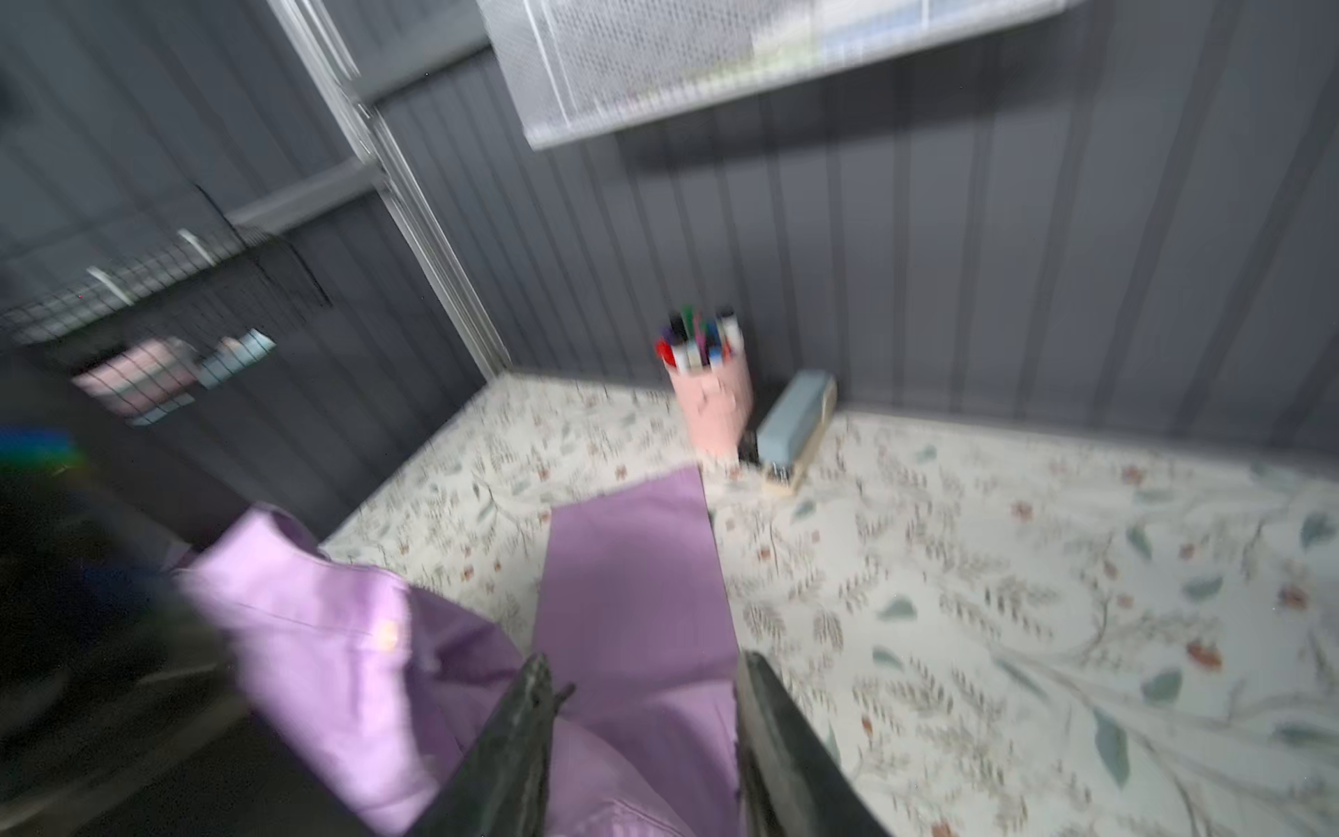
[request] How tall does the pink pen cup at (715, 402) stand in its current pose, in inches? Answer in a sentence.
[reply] Its top is 4.3 inches up.
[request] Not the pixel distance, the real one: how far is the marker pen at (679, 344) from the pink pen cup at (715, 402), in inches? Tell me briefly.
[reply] About 2.8 inches apart.
